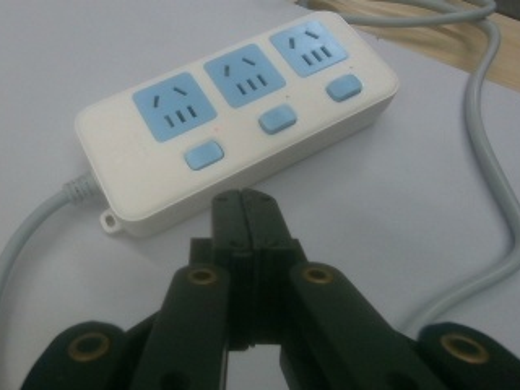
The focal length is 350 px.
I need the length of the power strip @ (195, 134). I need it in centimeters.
16.2 centimeters
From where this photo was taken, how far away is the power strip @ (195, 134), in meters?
0.175 meters
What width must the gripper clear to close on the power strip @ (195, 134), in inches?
2.8 inches
